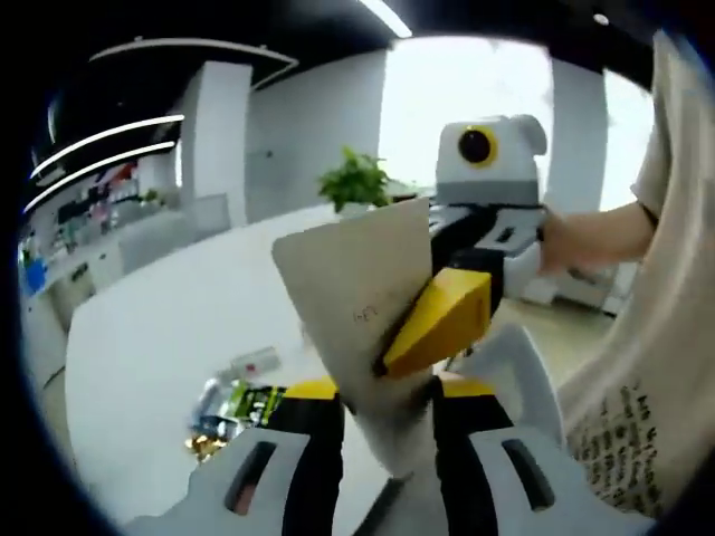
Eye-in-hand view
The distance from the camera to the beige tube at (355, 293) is 6.8 cm.
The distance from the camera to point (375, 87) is 191.0 cm.
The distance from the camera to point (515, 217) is 12.3 cm.
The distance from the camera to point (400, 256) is 7.6 cm.
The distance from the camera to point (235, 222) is 251.2 cm.
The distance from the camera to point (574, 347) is 135.2 cm.
